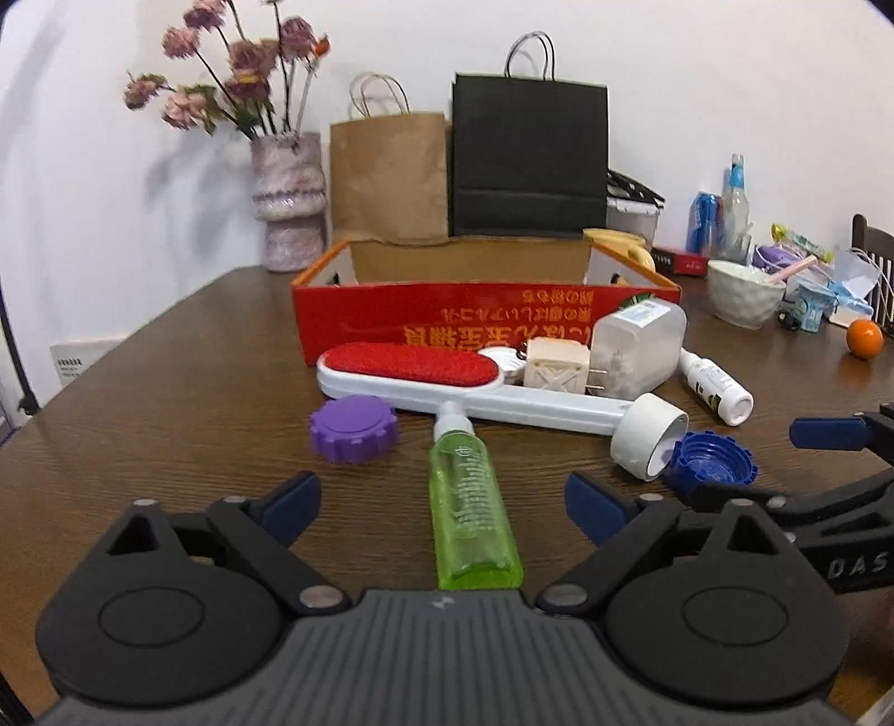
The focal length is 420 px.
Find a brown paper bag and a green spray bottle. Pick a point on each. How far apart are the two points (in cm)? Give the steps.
Brown paper bag: at (389, 162), depth ≈ 63.6 cm
Green spray bottle: at (476, 555), depth ≈ 14.4 cm
Difference across the image ≈ 43.5 cm
Depth difference = 63.6 − 14.4 = 49.2 cm
Total distance = √(difference across the image² + depth difference²) = √(43.5² + 49.2²) = 65.7 cm
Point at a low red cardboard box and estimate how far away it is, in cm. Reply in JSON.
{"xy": [467, 293], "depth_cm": 31.2}
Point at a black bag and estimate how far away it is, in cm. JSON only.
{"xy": [529, 139], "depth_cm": 57.7}
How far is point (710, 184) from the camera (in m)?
0.69
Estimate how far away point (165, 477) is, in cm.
21.3
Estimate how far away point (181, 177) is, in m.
0.68
